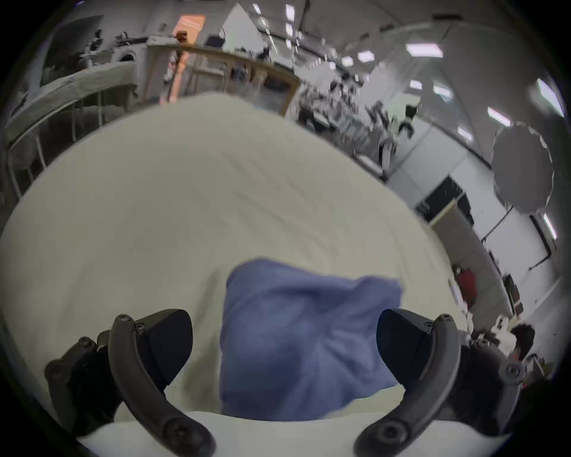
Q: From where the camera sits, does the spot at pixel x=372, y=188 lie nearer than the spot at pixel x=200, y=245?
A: No
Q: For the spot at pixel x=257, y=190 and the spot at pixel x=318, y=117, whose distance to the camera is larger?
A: the spot at pixel x=318, y=117
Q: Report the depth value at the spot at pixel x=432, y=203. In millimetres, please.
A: The depth is 3332 mm.
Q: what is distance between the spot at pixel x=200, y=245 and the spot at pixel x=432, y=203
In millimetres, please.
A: It comes to 5109 mm.
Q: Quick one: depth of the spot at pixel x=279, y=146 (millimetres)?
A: Somewhere near 518 mm.
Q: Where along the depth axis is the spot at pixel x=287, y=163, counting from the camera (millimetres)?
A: It's 456 mm away.
